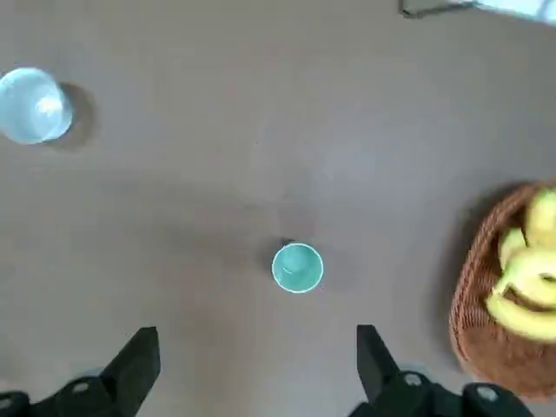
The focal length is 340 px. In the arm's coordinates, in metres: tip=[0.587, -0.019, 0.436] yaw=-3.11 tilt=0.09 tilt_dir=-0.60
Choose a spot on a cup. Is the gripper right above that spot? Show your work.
Cup: pixel (296, 267)
Going straight down, the gripper lands at: (292, 224)
Offset right in the image ≈ 0.008 m
Offset up in the image ≈ -0.072 m
Image right, in the arm's axes = (cos(yaw), sin(yaw)) = (cos(-3.11), sin(-3.11)) = (-1.000, -0.032)
Image up, in the arm's axes = (-sin(yaw), cos(yaw)) = (0.032, -1.000)
Move = offset right × image right + offset up × image up = 0.008 × (-1.000, -0.032) + (-0.072) × (0.032, -1.000) = (-0.010, 0.072) m
Target = tip + move = (0.587, -0.019) + (-0.010, 0.072) = (0.577, 0.053) m
Length of the move = √((-0.010)² + 0.072²) = 0.073 m
Lined up (within 0.02 m)? 0.073 ≥ 0.02, so no
